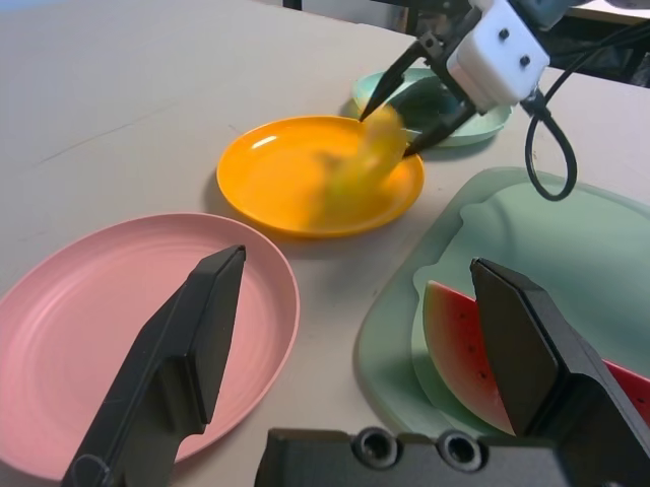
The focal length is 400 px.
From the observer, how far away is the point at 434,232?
0.35 metres

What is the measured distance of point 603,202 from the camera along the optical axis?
38.3cm

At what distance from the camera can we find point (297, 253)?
33.5cm

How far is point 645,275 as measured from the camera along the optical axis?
0.32m

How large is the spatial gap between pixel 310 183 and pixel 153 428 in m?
0.34

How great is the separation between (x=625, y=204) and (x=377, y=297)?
0.905ft

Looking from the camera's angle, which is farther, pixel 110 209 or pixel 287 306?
pixel 110 209

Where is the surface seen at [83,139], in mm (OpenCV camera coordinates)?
(-280, -125, 459)

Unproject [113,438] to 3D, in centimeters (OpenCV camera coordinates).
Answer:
(-3.4, 3.1, 6.4)

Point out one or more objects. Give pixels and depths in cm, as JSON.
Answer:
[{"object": "banana", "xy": [361, 161], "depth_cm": 39.1}, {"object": "mint plate", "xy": [494, 123], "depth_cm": 49.2}]

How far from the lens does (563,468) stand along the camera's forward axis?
0.188 ft

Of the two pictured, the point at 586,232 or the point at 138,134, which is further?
the point at 138,134

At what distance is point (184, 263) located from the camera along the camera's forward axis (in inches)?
12.43

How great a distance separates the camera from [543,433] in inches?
3.37

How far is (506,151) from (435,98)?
0.331 ft

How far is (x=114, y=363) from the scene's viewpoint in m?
0.25

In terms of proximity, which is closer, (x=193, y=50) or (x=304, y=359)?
(x=304, y=359)

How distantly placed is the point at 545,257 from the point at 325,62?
46.1cm
